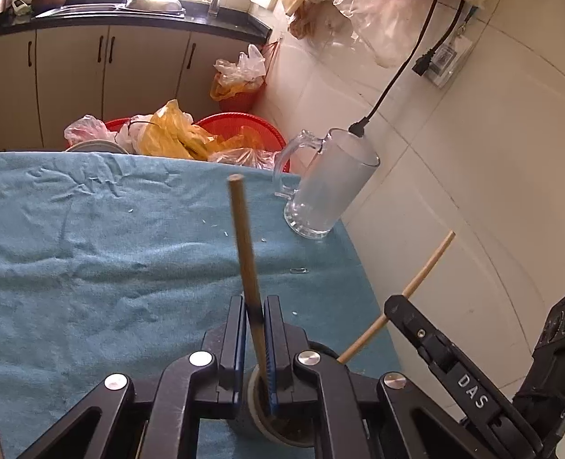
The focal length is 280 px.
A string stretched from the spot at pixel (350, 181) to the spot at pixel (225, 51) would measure 1064 millimeters.
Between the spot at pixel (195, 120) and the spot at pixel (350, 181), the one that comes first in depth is the spot at pixel (350, 181).
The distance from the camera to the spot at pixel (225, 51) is 1040 millimeters.
